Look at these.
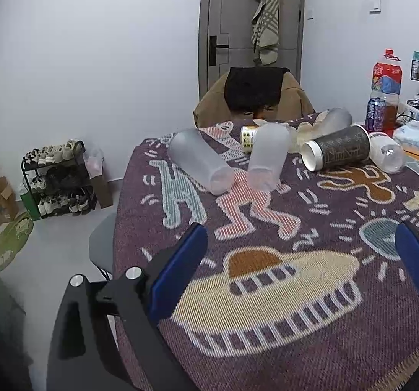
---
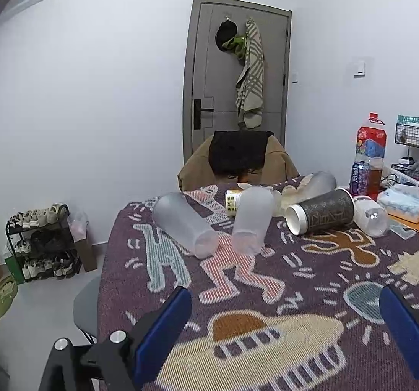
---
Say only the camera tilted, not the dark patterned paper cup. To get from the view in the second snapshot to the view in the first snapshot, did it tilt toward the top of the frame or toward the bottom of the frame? toward the bottom of the frame
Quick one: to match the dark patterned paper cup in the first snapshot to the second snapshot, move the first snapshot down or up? down
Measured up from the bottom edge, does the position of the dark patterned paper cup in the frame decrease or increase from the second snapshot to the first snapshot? increase
